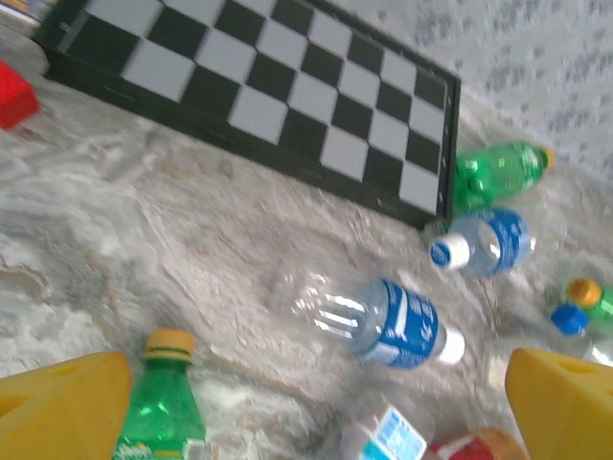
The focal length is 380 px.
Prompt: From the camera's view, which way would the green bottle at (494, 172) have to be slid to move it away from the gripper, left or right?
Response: Right.

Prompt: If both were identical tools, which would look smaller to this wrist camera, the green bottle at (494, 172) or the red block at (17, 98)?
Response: The green bottle.

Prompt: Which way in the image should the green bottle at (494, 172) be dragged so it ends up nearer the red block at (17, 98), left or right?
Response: Left.

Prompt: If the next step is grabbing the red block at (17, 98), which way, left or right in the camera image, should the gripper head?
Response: Left.

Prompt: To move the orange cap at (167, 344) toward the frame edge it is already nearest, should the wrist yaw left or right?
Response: Right.

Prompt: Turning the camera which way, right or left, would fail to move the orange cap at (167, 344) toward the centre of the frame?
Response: Right.

